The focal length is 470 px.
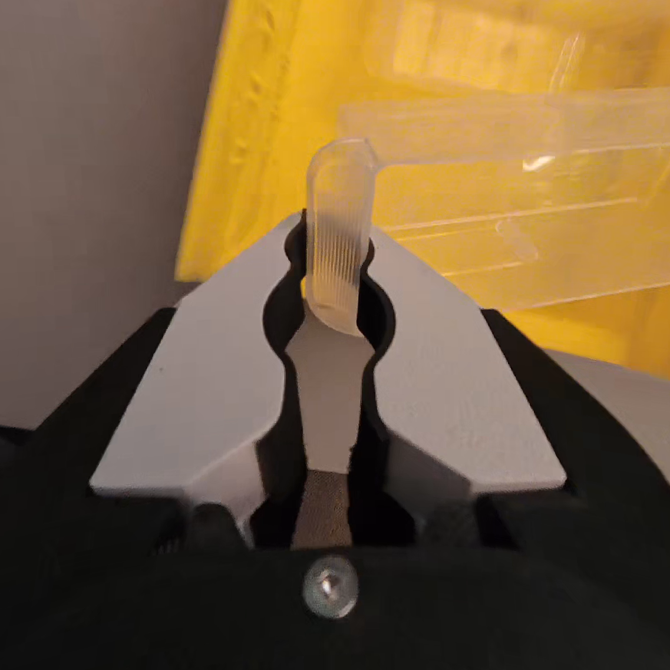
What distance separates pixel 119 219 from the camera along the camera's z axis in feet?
0.785

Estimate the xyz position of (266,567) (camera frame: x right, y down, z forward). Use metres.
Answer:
(-0.007, 0.024, 0.057)

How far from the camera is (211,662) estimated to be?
0.051 m

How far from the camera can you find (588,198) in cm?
16.8

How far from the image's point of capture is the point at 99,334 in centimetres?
26.2

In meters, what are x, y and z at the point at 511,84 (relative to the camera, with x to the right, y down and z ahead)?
(0.090, -0.130, 0.223)

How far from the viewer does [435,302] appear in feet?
0.318

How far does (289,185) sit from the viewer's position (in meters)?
0.237

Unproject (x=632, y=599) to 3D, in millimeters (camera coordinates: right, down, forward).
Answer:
(33, 28, 58)

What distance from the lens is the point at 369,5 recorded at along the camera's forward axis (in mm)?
207

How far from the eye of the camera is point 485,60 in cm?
21.8

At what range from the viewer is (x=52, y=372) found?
0.268 meters
